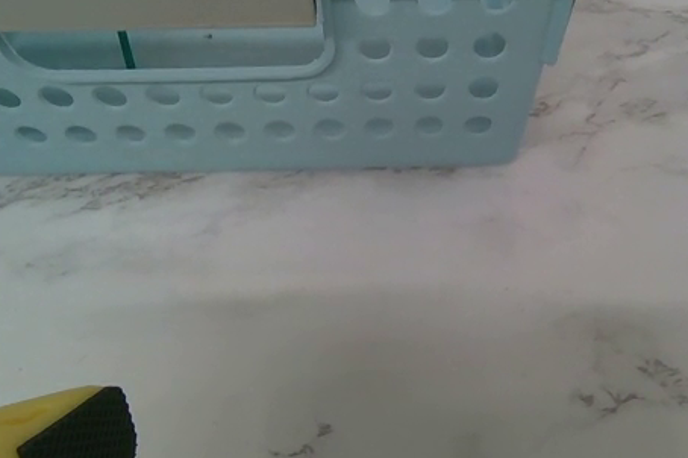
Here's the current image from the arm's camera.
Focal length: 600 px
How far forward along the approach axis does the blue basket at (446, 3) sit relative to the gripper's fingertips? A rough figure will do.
around 0.07 metres
